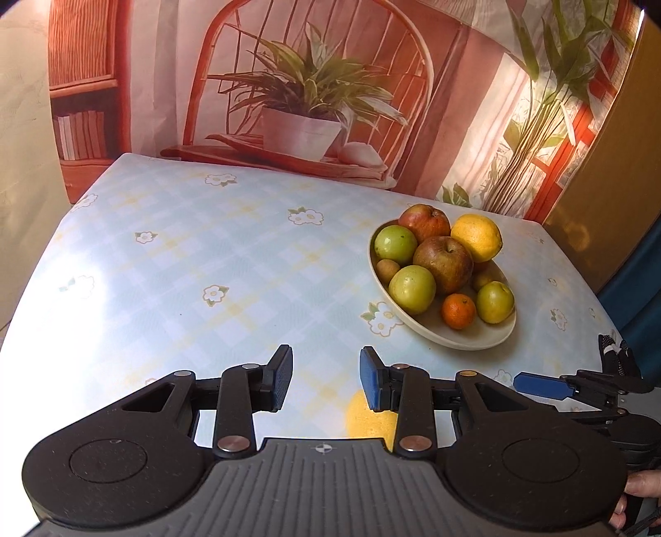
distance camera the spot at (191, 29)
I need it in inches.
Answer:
About 13.3 inches
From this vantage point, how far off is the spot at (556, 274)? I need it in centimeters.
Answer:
About 46.2 centimeters
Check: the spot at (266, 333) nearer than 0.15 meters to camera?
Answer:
Nope
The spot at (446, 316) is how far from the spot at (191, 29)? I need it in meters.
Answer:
About 0.552 meters
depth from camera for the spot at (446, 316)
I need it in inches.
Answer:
About 11.6 inches
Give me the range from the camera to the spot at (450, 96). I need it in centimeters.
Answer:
About 47.2 centimeters
